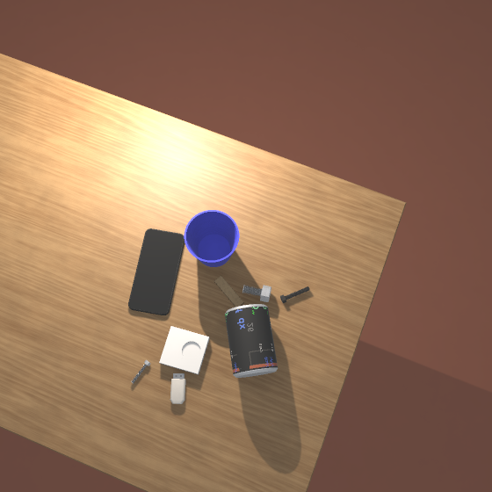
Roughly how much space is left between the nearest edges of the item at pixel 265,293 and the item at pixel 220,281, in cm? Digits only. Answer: 0.8
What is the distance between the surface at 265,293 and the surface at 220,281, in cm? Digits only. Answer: 8.5
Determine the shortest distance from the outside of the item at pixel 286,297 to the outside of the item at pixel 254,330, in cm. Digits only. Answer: 3.6
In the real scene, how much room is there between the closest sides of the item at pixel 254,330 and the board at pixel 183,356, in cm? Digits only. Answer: 3.5
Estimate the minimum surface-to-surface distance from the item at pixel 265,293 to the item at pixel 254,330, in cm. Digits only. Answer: 1.5
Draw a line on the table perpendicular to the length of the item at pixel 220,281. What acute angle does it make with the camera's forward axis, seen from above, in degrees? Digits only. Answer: 50
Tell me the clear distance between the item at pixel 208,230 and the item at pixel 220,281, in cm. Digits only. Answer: 1.7
